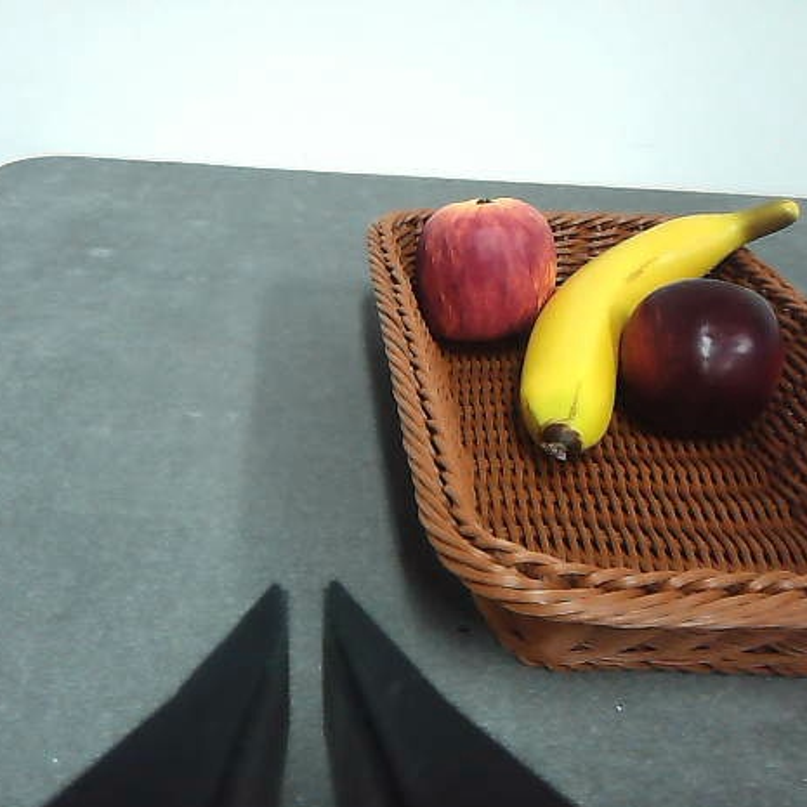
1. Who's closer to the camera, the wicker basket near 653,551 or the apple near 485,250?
The wicker basket
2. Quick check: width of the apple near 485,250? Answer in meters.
0.066 m
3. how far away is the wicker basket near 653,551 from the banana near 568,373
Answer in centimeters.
7.8 cm
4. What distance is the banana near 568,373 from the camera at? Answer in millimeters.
326 mm
